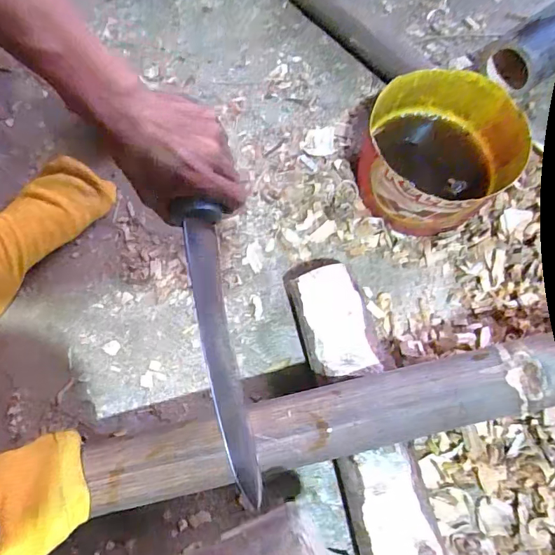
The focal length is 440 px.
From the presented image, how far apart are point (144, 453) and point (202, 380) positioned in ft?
0.337

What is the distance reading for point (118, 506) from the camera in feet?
1.202

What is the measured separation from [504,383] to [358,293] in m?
0.146

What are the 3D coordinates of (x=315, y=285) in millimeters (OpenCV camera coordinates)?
(37, 8, 425)

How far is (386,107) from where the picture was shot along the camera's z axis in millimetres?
474

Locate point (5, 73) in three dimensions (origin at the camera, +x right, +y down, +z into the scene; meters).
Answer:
(-0.337, -0.254, 0.550)

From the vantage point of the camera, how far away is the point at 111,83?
30.9 centimetres

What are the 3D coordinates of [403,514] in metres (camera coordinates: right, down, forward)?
(0.106, 0.199, 0.372)

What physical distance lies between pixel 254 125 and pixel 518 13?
1.194 ft

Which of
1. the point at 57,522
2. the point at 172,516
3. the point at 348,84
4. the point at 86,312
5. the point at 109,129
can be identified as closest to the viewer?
the point at 109,129

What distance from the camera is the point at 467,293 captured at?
0.478m

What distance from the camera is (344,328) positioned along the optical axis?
16.46 inches

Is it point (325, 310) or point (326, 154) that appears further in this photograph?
point (326, 154)

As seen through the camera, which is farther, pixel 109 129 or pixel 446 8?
pixel 446 8

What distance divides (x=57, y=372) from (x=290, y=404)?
0.254 meters

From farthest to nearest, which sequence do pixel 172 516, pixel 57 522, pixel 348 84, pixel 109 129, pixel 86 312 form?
1. pixel 348 84
2. pixel 86 312
3. pixel 172 516
4. pixel 57 522
5. pixel 109 129

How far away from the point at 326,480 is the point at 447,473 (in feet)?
0.382

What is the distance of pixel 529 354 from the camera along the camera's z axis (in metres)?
0.352

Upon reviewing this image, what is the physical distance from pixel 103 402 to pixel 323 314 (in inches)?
9.46

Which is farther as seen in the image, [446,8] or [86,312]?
[446,8]

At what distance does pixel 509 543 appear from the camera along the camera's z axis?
1.347ft

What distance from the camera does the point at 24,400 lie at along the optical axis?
449 mm

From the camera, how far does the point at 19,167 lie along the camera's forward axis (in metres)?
0.521
